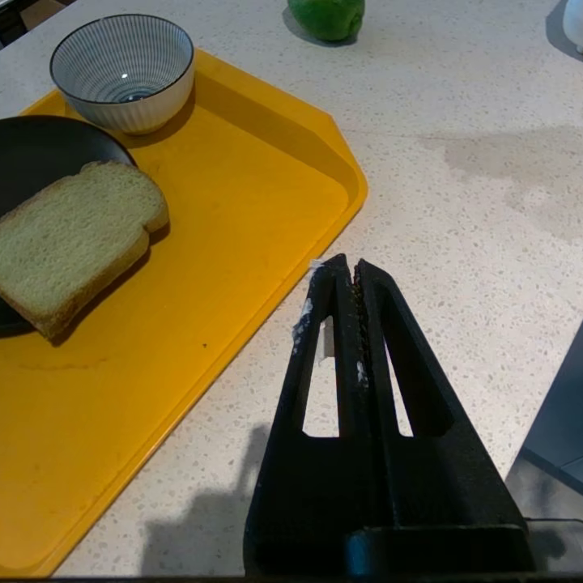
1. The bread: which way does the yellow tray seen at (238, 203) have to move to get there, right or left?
left
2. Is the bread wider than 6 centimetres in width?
yes
